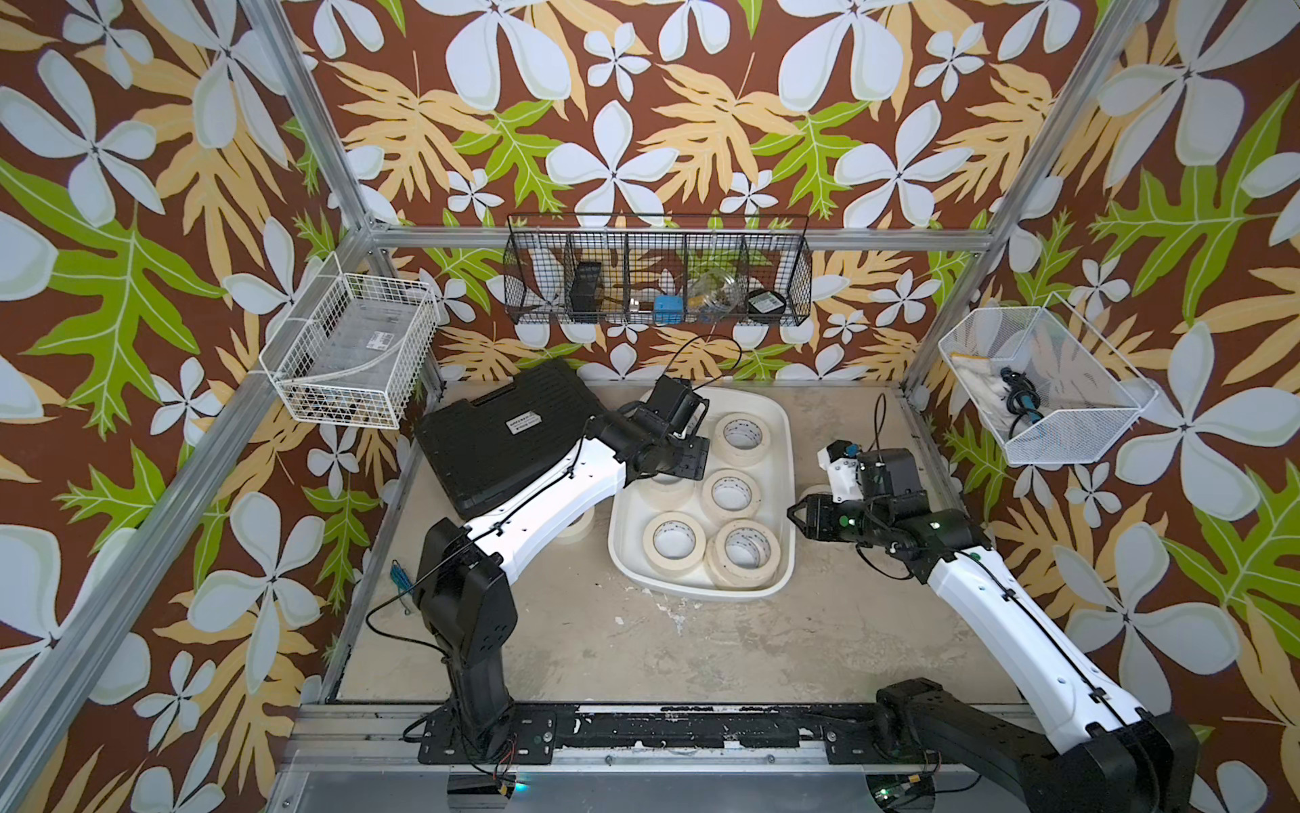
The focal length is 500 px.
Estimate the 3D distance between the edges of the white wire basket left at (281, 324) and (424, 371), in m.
0.204
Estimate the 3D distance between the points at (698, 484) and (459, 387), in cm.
66.8
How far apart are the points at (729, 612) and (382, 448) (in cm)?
77.5
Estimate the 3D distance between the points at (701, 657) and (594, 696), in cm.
18.4
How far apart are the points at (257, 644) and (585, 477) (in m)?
0.552
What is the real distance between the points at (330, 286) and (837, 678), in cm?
105.0
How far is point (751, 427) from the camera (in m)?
1.067
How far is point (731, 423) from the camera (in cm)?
106.8
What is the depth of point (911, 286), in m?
1.069
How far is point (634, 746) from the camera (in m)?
0.748
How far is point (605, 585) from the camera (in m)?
0.911
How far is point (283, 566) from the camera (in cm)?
74.5
